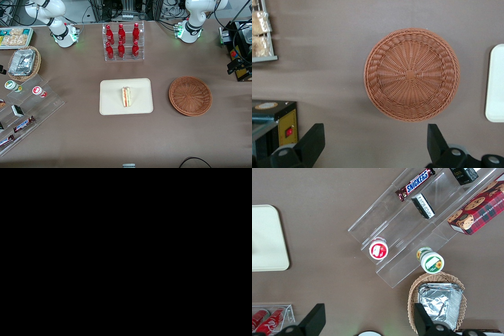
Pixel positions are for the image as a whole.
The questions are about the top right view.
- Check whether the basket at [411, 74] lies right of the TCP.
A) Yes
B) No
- A
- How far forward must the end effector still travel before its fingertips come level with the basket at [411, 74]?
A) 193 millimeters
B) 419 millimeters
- B
